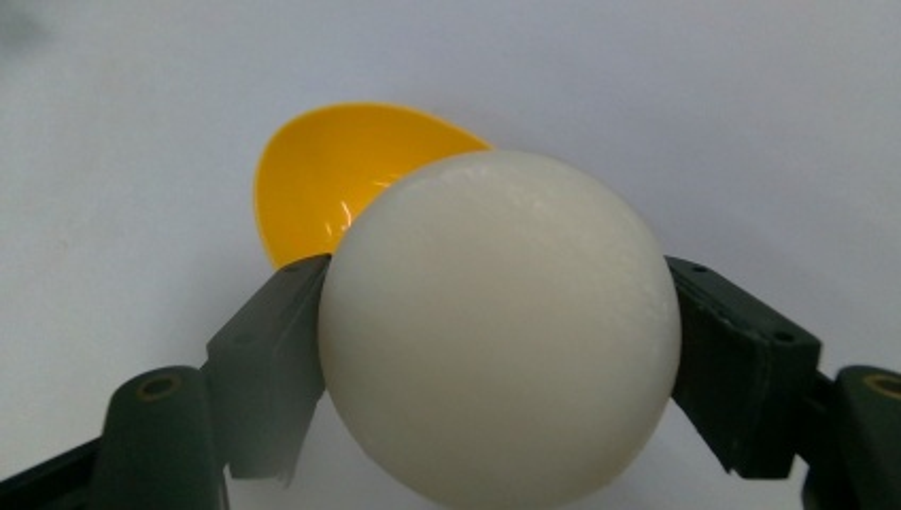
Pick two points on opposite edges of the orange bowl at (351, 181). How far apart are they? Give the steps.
Actual size ~ 6.4 cm
Edges: (257, 222), (420, 113)
Size in the image = sqrt((420 - 257)**2 + (222 - 113)**2) = 196 px
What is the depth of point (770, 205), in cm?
18.3
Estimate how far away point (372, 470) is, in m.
0.177
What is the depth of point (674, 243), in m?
0.184
